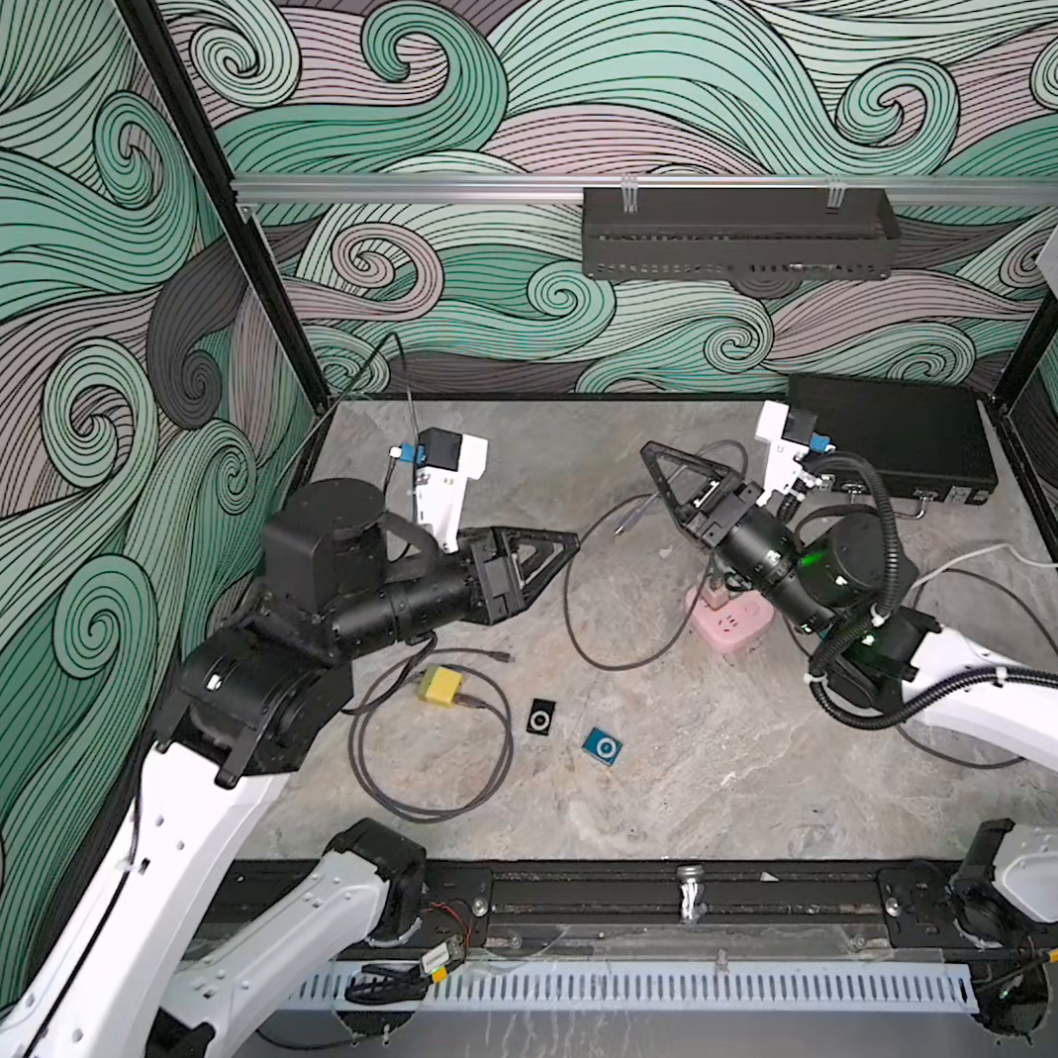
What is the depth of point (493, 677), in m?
0.919
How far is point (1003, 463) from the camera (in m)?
1.153
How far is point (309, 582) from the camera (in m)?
0.419
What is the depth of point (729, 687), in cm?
91.1
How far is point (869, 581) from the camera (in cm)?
49.8
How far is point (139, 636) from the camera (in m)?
0.829
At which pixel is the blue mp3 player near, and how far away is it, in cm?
(602, 745), 85.2 cm
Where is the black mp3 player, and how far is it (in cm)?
(540, 719), 87.3 cm
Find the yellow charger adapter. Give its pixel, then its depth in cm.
(435, 681), 89.4 cm
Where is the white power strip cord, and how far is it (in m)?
(979, 551), 0.968 m
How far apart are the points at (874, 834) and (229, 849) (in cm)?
66.2
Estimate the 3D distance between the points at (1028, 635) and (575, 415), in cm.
74.2
